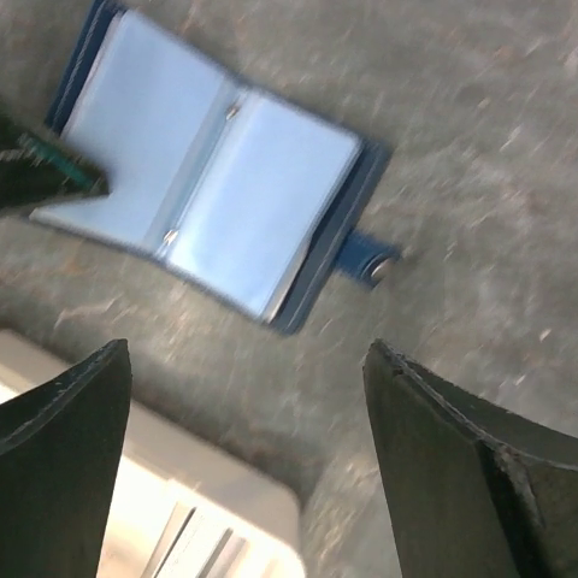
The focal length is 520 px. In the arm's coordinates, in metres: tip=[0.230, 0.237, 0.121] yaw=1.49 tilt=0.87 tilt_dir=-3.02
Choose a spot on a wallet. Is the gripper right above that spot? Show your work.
Wallet: at (242, 177)
Spot straight below the gripper: (303, 315)
Offset right in the image ~ -0.029 m
Offset up in the image ~ 0.068 m
Image right, in the arm's axes = (cos(yaw), sin(yaw)) = (cos(1.49), sin(1.49)) = (0.081, 0.997)
Image up, in the arm's axes = (-sin(yaw), cos(yaw)) = (-0.997, 0.081)
Move = offset right * image right + offset up * image up = -0.029 * (0.081, 0.997) + 0.068 * (-0.997, 0.081) = (-0.070, -0.023) m
New position = tip + move = (0.230, 0.237) + (-0.070, -0.023) = (0.160, 0.214) m
Length of the move = sqrt((-0.070)**2 + (-0.023)**2) = 0.074 m
Lined up (within 0.02 m)? 0.074 >= 0.02, so no
